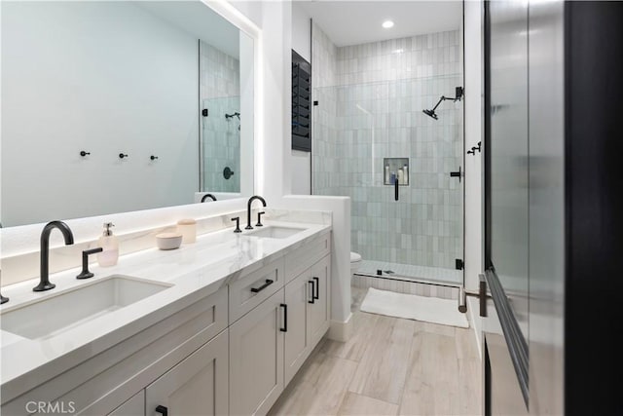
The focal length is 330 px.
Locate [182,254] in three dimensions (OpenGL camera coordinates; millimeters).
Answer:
(-587, -213, -1517)

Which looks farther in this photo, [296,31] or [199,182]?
[296,31]

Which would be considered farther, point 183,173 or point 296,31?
point 296,31

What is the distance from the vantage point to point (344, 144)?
401cm

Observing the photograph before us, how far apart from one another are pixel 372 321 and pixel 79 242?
2.13 metres

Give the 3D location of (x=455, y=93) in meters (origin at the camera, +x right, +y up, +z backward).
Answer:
(1.50, 1.20, -3.48)

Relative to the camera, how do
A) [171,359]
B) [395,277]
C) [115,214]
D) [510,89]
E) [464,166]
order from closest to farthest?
1. [510,89]
2. [171,359]
3. [115,214]
4. [464,166]
5. [395,277]

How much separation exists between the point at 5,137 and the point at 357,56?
374cm

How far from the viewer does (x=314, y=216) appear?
2352mm

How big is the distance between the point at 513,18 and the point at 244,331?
1.26 meters

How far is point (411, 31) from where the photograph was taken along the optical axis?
372 cm

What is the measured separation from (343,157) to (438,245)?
1.49 metres

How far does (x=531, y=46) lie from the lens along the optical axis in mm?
320

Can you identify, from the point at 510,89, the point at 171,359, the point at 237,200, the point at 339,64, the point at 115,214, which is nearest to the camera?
the point at 510,89

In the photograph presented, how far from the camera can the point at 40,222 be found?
1226 mm

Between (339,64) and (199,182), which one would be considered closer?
(199,182)

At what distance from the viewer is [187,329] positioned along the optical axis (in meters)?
1.01

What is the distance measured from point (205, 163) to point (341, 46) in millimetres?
2863

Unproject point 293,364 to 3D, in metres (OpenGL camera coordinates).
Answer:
(-0.10, -0.83, -1.77)

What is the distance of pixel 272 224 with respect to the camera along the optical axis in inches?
92.7

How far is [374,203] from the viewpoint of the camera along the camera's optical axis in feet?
12.9

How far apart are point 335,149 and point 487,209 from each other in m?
3.33

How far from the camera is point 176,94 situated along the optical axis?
6.07ft
